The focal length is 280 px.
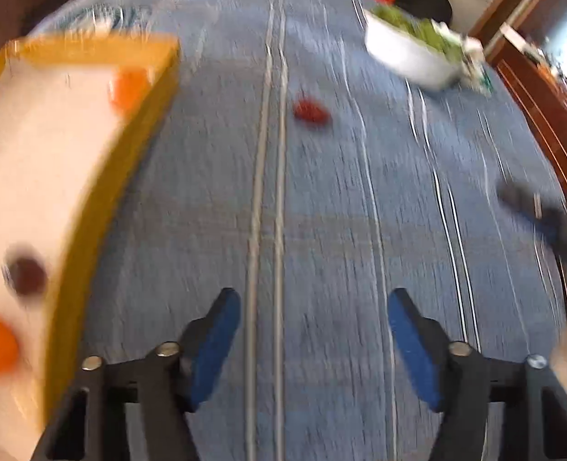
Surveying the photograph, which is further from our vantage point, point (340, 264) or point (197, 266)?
point (340, 264)

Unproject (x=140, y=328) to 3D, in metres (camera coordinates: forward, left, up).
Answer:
(0.125, 0.074, -0.050)

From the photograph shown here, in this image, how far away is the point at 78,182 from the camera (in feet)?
0.472

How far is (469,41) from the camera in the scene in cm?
29.2

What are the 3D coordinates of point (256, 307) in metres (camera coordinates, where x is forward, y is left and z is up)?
(0.146, 0.015, -0.041)

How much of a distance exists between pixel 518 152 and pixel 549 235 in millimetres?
251

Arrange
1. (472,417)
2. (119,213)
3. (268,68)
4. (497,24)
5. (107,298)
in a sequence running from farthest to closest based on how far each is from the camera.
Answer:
(497,24) > (268,68) > (119,213) > (107,298) > (472,417)

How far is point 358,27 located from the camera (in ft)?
1.090

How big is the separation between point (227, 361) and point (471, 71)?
0.518m

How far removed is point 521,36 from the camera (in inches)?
28.19

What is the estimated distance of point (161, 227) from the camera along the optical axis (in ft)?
0.494

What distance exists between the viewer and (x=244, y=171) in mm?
181

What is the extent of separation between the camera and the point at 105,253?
0.135 m

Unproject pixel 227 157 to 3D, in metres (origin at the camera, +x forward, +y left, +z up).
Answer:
(0.182, 0.038, 0.049)

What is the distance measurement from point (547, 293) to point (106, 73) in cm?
49.7

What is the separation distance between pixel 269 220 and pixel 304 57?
0.196 meters

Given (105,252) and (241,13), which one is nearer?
(105,252)

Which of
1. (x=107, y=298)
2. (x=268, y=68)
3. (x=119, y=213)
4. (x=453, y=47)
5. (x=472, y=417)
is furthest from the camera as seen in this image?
(x=453, y=47)

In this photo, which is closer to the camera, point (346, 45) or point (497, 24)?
point (346, 45)

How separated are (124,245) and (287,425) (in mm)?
130

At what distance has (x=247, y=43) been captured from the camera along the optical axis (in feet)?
0.790

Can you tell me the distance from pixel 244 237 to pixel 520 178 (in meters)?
0.371

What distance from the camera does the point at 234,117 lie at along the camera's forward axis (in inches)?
7.82
